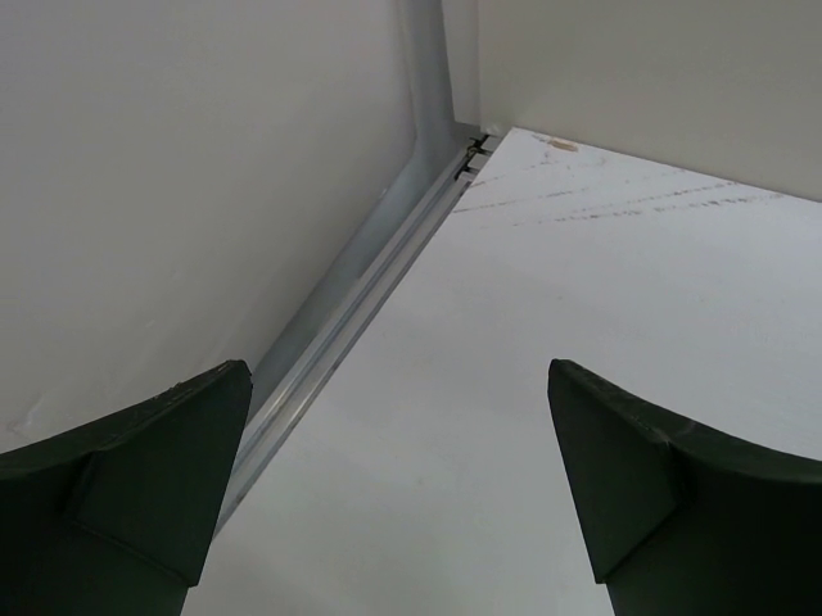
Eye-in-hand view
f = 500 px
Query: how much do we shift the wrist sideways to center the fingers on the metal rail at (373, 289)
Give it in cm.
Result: left: 2.9
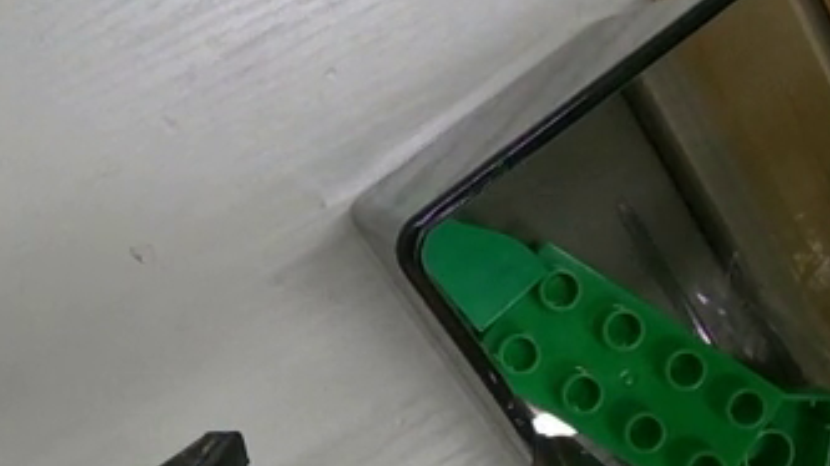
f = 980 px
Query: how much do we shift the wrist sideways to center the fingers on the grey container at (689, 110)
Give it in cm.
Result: right: 6.7
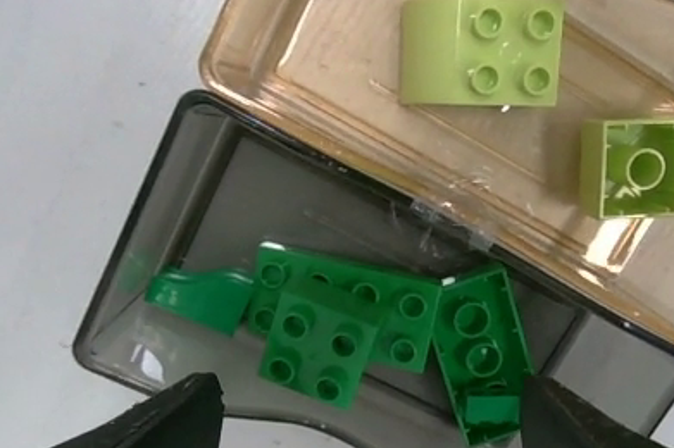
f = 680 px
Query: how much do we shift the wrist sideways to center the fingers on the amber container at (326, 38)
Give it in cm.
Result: left: 1.5
